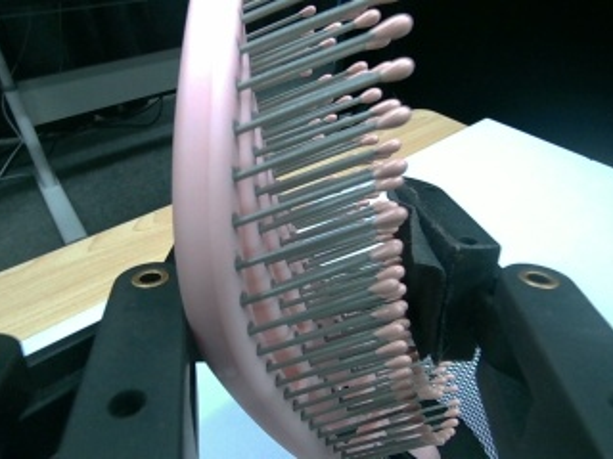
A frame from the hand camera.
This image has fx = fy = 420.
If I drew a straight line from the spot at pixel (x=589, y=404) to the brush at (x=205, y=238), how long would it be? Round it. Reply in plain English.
~5 cm
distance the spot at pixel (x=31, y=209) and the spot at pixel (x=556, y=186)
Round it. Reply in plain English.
It's about 155 cm.
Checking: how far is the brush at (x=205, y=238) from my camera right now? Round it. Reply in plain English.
Maybe 6 cm.
